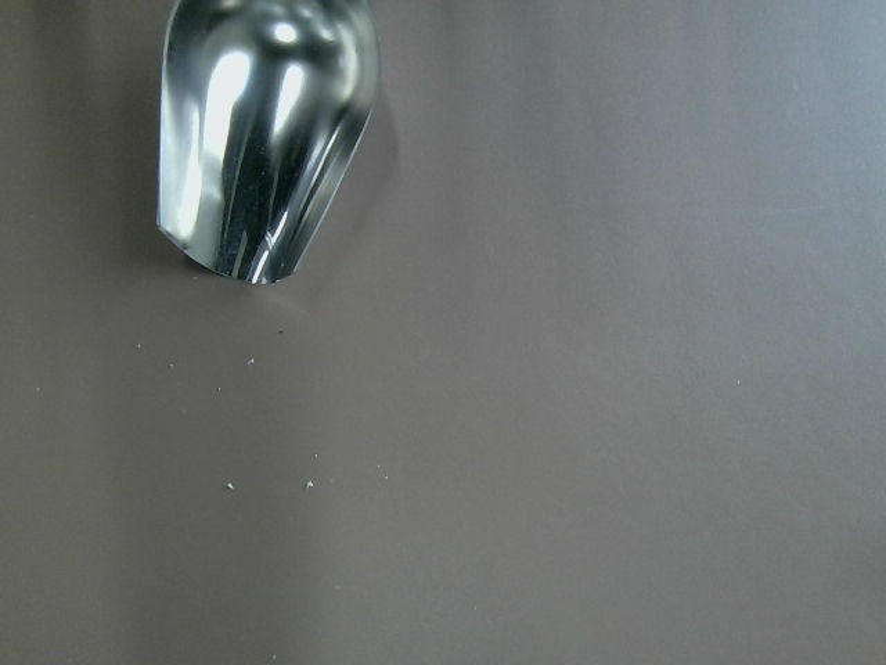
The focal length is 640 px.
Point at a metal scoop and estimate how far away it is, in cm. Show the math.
Pixel: (262, 130)
Edge pixels: (160, 138), (358, 143)
Span in pixels = √((358 - 160)² + (143 - 138)²) = 198 px
Actual span ≈ 9.0 cm
Distance = focal length · actual span / span in pixels = 640 · 9.0 / 198 = 29.1 cm
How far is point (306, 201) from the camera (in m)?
0.298
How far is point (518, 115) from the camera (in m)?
0.325
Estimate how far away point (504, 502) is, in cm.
32.3
